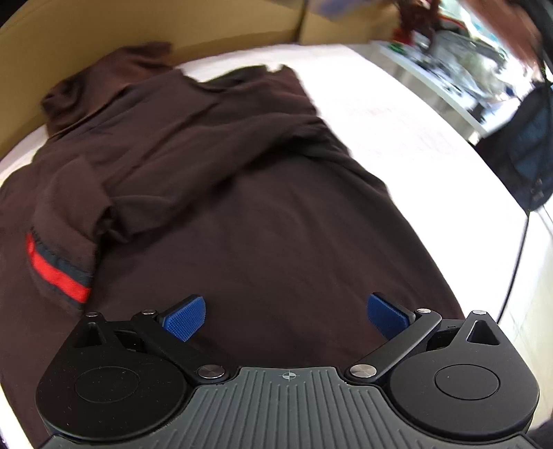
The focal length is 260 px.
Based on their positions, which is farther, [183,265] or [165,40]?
[165,40]

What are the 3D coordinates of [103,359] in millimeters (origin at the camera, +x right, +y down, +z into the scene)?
(-54, 36, 56)

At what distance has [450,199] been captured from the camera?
0.722 ft

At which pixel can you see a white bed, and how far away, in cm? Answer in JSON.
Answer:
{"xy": [397, 131], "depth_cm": 25.4}

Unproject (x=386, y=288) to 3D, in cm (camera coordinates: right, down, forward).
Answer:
(6.8, 3.6, 16.5)

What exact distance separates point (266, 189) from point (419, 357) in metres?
0.153

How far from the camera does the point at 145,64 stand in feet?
0.711

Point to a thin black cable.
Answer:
[518,255]

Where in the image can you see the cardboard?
(138, 24)

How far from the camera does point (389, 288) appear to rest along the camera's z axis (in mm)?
165

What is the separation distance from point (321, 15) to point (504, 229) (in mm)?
393

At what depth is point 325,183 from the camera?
0.198m

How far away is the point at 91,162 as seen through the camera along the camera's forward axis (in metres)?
0.172

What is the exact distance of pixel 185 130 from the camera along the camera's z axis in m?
0.203

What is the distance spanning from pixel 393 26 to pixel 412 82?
0.134 metres

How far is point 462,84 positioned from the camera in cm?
35.9

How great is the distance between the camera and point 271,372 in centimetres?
6.1

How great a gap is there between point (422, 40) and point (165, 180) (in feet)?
1.794

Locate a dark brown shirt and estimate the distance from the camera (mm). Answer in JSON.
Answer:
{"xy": [241, 214], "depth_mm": 176}

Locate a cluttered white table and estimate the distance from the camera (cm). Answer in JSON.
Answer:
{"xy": [449, 86], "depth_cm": 35.6}

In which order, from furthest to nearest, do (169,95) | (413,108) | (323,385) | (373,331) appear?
1. (413,108)
2. (169,95)
3. (373,331)
4. (323,385)

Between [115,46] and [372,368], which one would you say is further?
[115,46]

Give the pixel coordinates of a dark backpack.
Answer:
(528, 152)
